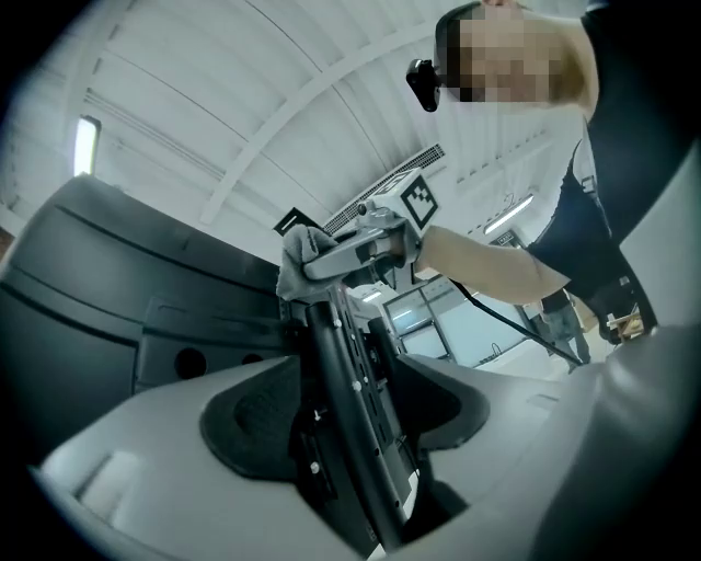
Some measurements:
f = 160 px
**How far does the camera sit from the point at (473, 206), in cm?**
230.3

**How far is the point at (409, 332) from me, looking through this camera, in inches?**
143.0

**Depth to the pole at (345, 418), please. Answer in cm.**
17.0

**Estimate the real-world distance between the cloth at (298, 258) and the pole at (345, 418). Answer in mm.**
204

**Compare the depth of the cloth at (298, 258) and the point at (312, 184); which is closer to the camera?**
cloth at (298, 258)

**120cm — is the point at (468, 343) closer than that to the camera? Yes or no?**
No.

